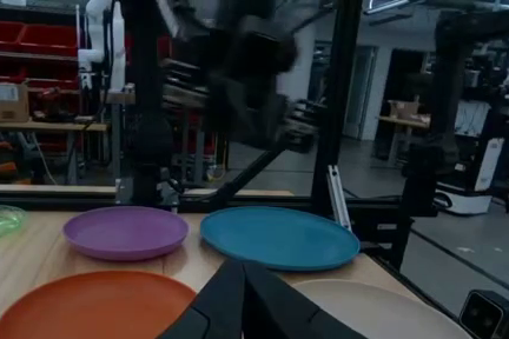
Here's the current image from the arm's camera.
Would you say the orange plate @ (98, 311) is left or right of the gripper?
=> left
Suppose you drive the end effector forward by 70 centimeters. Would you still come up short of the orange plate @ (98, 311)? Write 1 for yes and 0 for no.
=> 0
